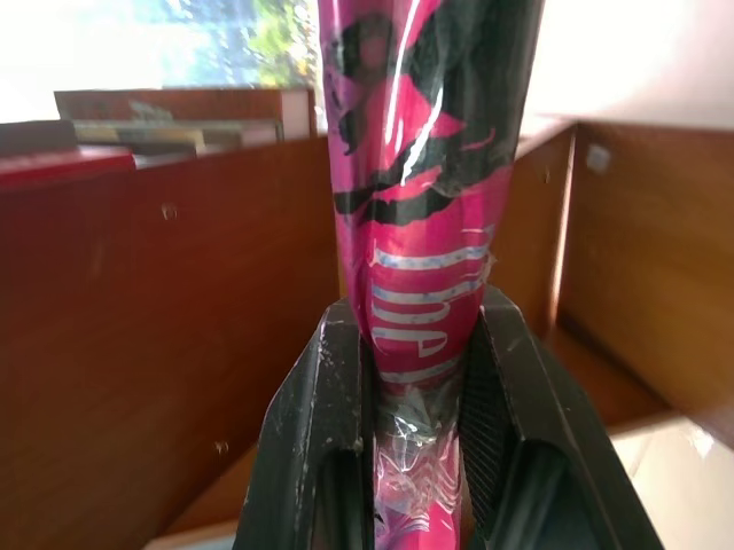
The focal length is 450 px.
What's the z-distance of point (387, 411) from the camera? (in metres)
I'd say 0.076 m.

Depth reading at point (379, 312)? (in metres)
Approximately 0.065 m.

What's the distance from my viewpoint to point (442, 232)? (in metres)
About 0.058 m.

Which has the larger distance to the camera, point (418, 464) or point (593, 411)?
Point (418, 464) is more distant.

